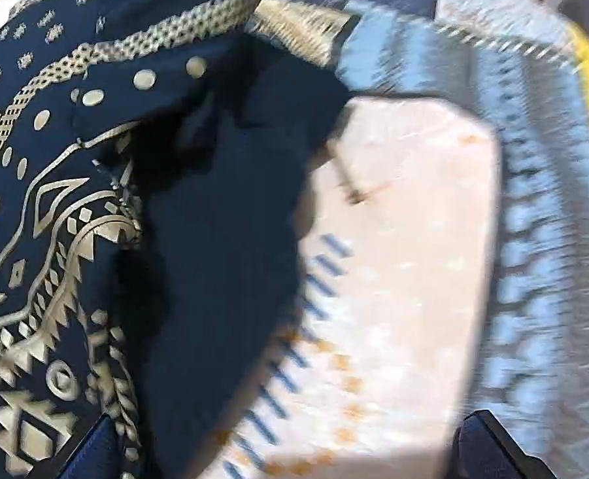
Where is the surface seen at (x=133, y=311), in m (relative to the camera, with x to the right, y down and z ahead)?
(-0.055, 0.023, 0.127)

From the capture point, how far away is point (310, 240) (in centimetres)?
16.8

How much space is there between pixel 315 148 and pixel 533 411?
14.1cm

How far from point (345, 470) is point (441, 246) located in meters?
0.092

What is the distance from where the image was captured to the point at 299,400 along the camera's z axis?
131mm

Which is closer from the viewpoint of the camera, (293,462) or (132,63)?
(293,462)

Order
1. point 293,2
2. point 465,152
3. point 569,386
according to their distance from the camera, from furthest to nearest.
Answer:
1. point 293,2
2. point 465,152
3. point 569,386

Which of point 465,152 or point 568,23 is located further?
point 568,23

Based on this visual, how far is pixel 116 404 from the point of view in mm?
99

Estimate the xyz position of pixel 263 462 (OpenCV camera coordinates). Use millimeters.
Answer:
(-10, 74, 118)

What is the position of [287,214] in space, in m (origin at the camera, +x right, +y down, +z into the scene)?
(-0.003, -0.009, 0.150)

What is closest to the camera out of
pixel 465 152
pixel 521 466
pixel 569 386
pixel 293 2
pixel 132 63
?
pixel 521 466

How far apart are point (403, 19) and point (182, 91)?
0.215m

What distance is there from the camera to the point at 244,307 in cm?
13.3

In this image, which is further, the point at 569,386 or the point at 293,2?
the point at 293,2

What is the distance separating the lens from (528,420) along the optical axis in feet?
0.361

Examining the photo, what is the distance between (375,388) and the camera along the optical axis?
130 millimetres

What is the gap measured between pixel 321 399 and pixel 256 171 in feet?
0.296

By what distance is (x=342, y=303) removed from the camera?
0.494 ft

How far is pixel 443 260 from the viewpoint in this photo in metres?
0.150

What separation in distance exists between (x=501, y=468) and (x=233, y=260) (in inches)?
4.20

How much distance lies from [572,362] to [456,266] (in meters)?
0.059

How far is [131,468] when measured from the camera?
9.4 cm
